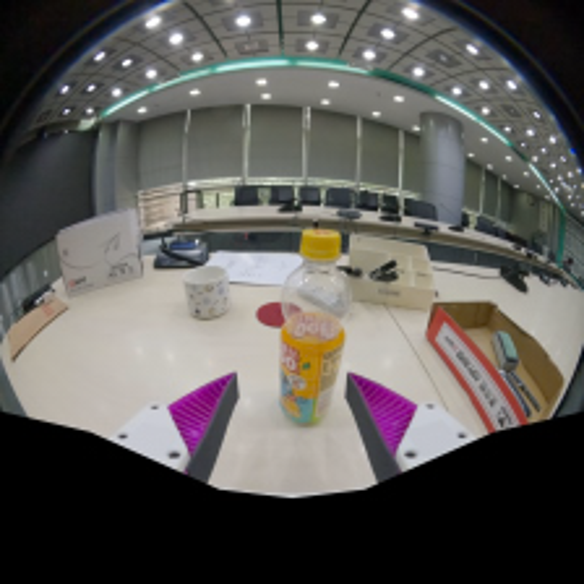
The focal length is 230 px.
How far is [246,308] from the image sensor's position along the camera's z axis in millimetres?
474

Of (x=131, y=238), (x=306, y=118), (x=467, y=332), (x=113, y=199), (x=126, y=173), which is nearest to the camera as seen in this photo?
(x=467, y=332)

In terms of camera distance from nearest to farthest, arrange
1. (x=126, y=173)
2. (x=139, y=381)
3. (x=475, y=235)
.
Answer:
1. (x=139, y=381)
2. (x=475, y=235)
3. (x=126, y=173)

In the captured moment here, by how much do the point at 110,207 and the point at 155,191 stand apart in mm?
1363

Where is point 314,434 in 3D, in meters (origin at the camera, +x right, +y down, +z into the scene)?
(0.025, 0.165, 0.225)

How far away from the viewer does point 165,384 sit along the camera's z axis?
0.274 meters

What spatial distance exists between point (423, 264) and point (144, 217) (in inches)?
230.19

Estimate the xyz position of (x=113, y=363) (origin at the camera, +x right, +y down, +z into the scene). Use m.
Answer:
(-0.312, 0.126, 0.286)

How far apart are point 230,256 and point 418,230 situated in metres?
1.718

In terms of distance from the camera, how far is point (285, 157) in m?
4.598

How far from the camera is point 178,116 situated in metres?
3.537

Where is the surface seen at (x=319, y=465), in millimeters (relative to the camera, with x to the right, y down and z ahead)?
(28, 183, 186)

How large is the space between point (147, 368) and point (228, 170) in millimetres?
5206

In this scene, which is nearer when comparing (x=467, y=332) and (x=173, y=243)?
(x=467, y=332)

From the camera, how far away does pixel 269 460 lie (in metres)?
0.192

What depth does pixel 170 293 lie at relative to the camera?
20.70 inches

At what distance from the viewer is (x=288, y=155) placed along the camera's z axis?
4583 millimetres

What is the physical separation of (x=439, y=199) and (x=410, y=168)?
2490 mm

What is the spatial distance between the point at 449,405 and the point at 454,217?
15.002 ft

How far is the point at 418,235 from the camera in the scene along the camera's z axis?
1.782 metres

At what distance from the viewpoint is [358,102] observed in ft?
10.995

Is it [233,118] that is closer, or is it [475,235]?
[475,235]

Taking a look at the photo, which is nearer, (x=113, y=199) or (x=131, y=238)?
(x=131, y=238)
